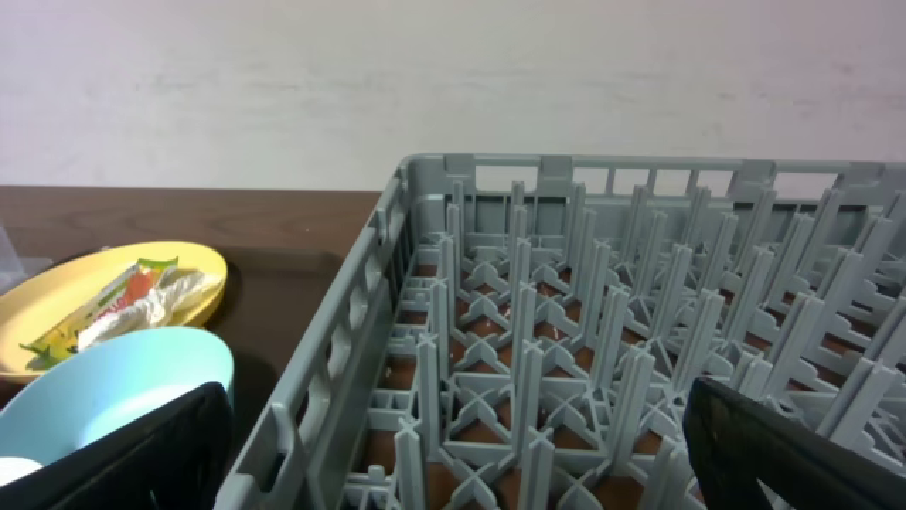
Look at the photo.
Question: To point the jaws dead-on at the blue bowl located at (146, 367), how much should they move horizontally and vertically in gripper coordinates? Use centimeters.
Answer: 20.0 centimeters left / 12.2 centimeters down

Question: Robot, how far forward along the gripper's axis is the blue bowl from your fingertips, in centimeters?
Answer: approx. 16.8 centimeters

